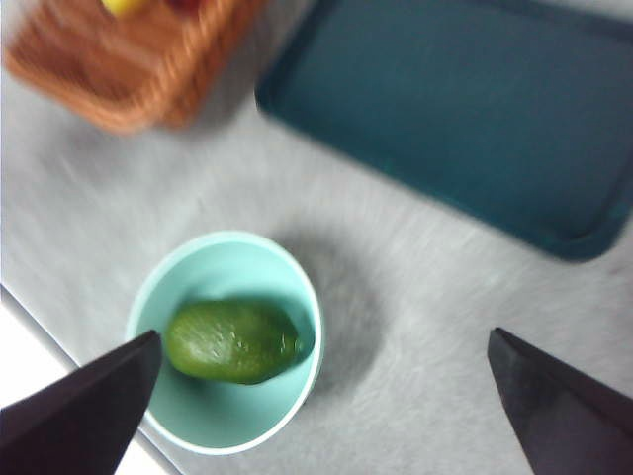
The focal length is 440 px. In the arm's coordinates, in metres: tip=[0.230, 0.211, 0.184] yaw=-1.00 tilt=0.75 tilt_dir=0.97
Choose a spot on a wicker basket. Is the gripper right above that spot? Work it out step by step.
Wicker basket: at (128, 68)
Where the gripper would land: (415, 363)
Offset right in the image: about -0.231 m
Offset up in the image: about 0.247 m
Image right, in the arm's axes = (cos(yaw), sin(yaw)) = (cos(-1.00), sin(-1.00)) = (0.540, -0.841)
Image up, in the arm's axes = (-sin(yaw), cos(yaw)) = (0.841, 0.540)
Move = offset right * image right + offset up * image up = -0.231 * (0.540, -0.841) + 0.247 * (0.841, 0.540) = (0.083, 0.328) m
Target = tip + move = (0.230, 0.211) + (0.083, 0.328) = (0.313, 0.539) m
Length of the move = sqrt(0.083^2 + 0.328^2) = 0.338 m
Lined up (within 0.02 m)? 0.338 >= 0.02, so no
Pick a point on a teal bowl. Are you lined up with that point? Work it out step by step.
Teal bowl: at (219, 272)
Where the gripper would land: (415, 363)
Offset right in the image: about -0.119 m
Offset up in the image: about 0.056 m
Image right, in the arm's axes = (cos(yaw), sin(yaw)) = (cos(-1.00), sin(-1.00)) = (0.540, -0.841)
Image up, in the arm's axes = (-sin(yaw), cos(yaw)) = (0.841, 0.540)
Move = offset right * image right + offset up * image up = -0.119 * (0.540, -0.841) + 0.056 * (0.841, 0.540) = (-0.017, 0.130) m
Target = tip + move = (0.230, 0.211) + (-0.017, 0.130) = (0.213, 0.341) m
Length of the move = sqrt((-0.017)^2 + 0.130^2) = 0.131 m
Lined up (within 0.02 m)? 0.131 >= 0.02, so no
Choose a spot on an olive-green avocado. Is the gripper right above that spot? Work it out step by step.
Olive-green avocado: at (233, 342)
Where the gripper would land: (415, 363)
Offset right in the image: about -0.093 m
Offset up in the image: about 0.010 m
Image right, in the arm's axes = (cos(yaw), sin(yaw)) = (cos(-1.00), sin(-1.00)) = (0.540, -0.841)
Image up, in the arm's axes = (-sin(yaw), cos(yaw)) = (0.841, 0.540)
Move = offset right * image right + offset up * image up = -0.093 * (0.540, -0.841) + 0.010 * (0.841, 0.540) = (-0.042, 0.084) m
Target = tip + move = (0.230, 0.211) + (-0.042, 0.084) = (0.188, 0.295) m
Length of the move = sqrt((-0.042)^2 + 0.084^2) = 0.094 m
Lined up (within 0.02 m)? 0.094 >= 0.02, so no
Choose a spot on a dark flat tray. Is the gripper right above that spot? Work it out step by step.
Dark flat tray: at (445, 98)
Where the gripper would land: (415, 363)
Offset right in the image: about 0.030 m
Offset up in the image: about 0.171 m
Image right, in the arm's axes = (cos(yaw), sin(yaw)) = (cos(-1.00), sin(-1.00)) = (0.540, -0.841)
Image up, in the arm's axes = (-sin(yaw), cos(yaw)) = (0.841, 0.540)
Move = offset right * image right + offset up * image up = 0.030 * (0.540, -0.841) + 0.171 * (0.841, 0.540) = (0.160, 0.067) m
Target = tip + move = (0.230, 0.211) + (0.160, 0.067) = (0.390, 0.278) m
Length of the move = sqrt(0.160^2 + 0.067^2) = 0.173 m
Lined up (within 0.02 m)? 0.173 >= 0.02, so no
